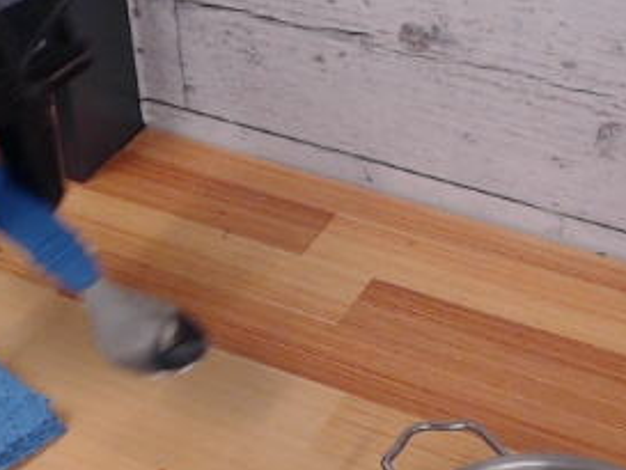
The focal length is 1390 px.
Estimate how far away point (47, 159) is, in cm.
47.2
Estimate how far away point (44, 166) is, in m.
0.47
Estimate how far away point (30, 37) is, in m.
0.44
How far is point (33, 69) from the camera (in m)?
0.46
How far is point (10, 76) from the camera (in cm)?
41.7
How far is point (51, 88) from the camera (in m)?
0.47
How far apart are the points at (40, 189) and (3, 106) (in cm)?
6.7
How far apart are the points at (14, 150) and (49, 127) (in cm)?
2.1
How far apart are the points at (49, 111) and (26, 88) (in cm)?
3.8
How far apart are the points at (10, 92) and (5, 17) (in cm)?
4.6
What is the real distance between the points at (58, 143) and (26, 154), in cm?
1.2
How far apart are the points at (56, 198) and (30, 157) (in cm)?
2.0
